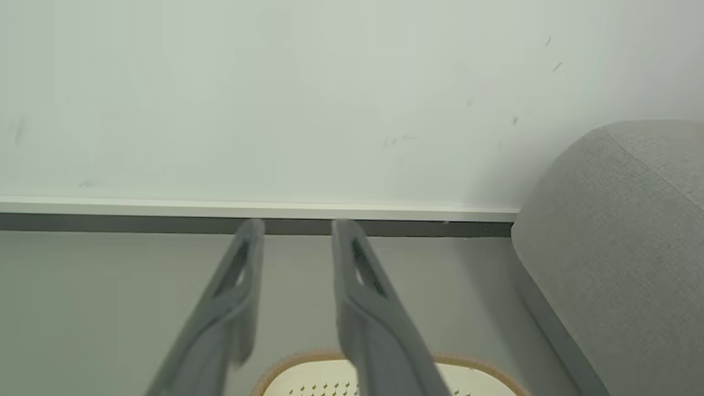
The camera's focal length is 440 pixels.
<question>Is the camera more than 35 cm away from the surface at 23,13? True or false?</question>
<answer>true</answer>
